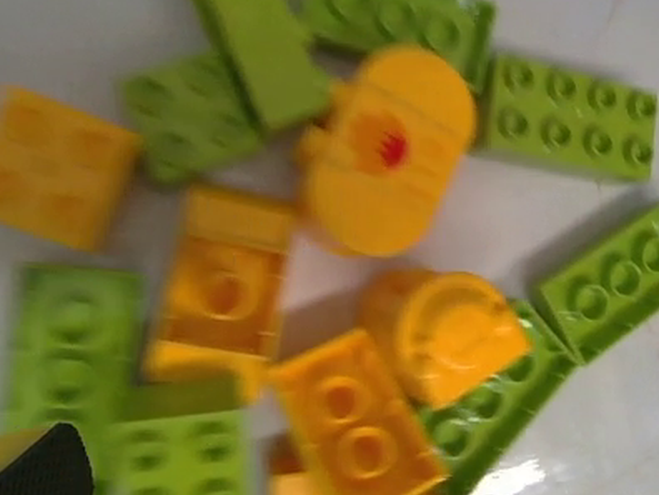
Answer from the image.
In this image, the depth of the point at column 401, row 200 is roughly 0.19m.
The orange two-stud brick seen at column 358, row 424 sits 0.19m from the camera.
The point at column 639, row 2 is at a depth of 0.24m.
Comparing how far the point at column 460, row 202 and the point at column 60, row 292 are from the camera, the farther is the point at column 460, row 202.
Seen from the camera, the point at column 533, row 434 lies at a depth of 0.23m.
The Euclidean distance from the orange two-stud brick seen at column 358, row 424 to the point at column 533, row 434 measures 0.08m.
